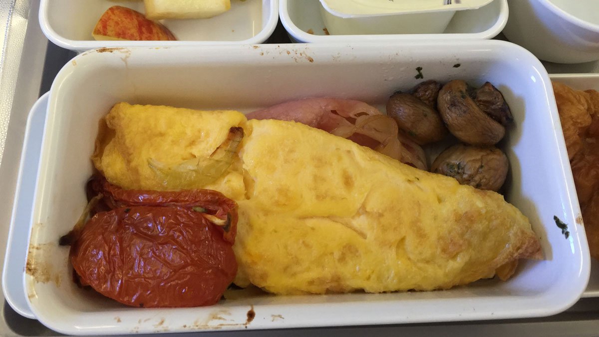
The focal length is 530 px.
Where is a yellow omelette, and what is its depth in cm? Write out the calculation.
Position in the image: (326, 203)
Endpoints: (99, 136), (538, 258)
Size in the image = √((538 − 99)² + (258 − 136)²) = 456 px
Physical size ≈ 14.7 cm
Distance from the camera = focal length × physical size / size in the image = 530 × 14.7 / 456 = 17.1 cm
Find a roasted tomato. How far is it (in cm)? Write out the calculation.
Position in the image: (156, 247)
Endpoints: (61, 241), (232, 249)
Size in the image = √((232 − 61)² + (249 − 241)²) = 171 px
Physical size ≈ 5.2 cm
Distance from the camera = focal length × physical size / size in the image = 530 × 5.2 / 171 = 16.1 cm
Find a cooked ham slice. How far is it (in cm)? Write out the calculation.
Position in the image: (345, 124)
Endpoints: (248, 113), (423, 151)
Size in the image = √((423 − 248)² + (151 − 113)²) = 179 px
Physical size ≈ 6.6 cm
Distance from the camera = focal length × physical size / size in the image = 530 × 6.6 / 179 = 19.5 cm
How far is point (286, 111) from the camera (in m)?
0.200
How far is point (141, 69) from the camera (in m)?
0.182
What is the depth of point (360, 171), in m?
0.176
